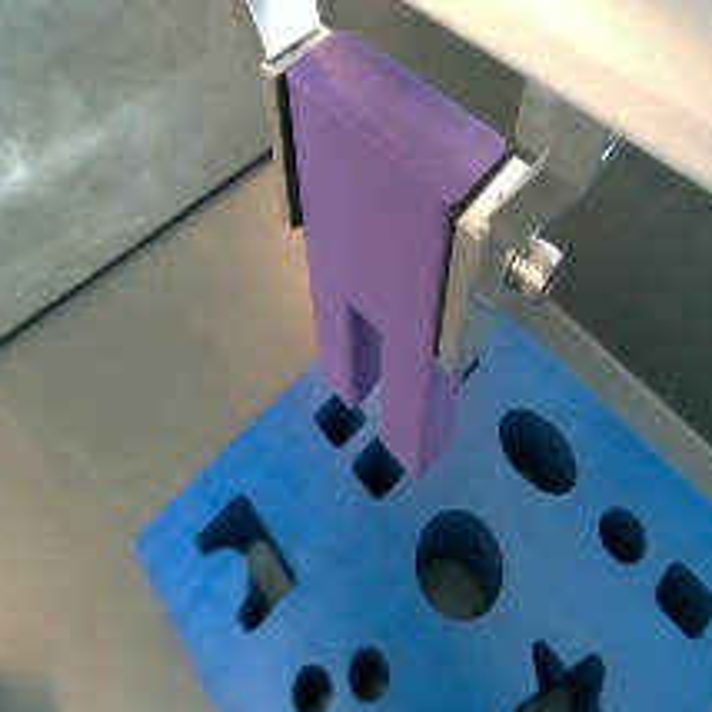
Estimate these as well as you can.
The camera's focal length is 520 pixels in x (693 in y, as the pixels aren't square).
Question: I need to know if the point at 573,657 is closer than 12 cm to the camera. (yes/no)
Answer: No

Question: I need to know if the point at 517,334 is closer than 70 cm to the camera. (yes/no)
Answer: Yes

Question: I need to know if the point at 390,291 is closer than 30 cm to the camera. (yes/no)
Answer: Yes

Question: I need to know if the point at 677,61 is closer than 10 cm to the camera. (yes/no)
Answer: Yes

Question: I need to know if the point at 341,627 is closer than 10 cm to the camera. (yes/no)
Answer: No

